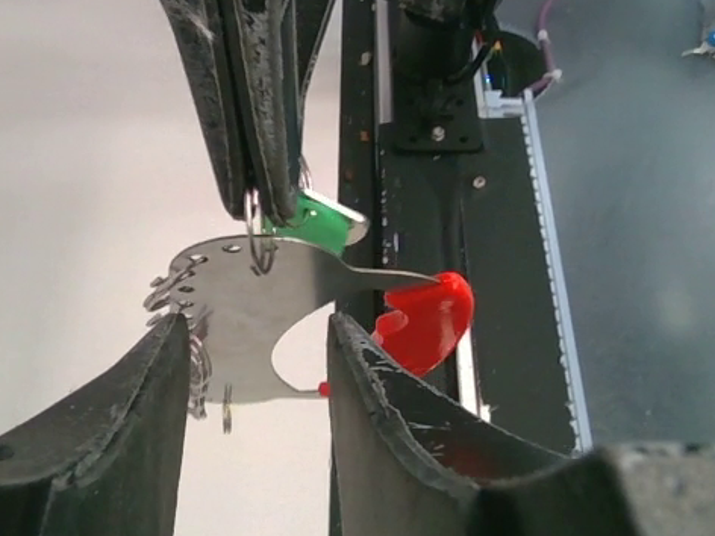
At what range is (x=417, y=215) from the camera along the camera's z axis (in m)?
0.513

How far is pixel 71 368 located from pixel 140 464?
0.400 meters

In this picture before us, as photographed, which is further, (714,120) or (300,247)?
(714,120)

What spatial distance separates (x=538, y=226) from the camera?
51.1 cm

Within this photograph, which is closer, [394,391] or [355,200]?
[394,391]

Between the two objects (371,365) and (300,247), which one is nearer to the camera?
(371,365)

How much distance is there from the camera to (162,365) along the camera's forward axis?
0.109 m

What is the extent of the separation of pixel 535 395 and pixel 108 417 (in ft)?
1.307

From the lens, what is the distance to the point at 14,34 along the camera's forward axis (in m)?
0.600

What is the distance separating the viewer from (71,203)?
0.508 meters

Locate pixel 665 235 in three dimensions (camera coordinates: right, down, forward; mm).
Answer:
(224, -24, 515)

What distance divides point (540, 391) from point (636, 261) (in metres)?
0.129

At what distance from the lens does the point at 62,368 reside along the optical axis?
1.448ft

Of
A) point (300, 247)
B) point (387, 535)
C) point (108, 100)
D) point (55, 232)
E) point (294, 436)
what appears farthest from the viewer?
point (108, 100)

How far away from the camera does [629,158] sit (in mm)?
548

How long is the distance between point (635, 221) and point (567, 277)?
75mm

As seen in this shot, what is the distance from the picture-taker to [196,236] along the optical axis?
499mm

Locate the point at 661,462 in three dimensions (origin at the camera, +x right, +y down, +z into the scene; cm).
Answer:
(1.6, 1.0, 3.7)

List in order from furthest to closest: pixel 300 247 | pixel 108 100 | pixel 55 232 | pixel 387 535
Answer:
pixel 108 100
pixel 55 232
pixel 300 247
pixel 387 535

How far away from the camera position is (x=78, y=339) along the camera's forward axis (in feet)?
1.483

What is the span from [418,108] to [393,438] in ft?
1.642

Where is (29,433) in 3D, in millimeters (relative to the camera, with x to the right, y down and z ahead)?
(-42, 21, 78)

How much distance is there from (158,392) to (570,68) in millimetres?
572
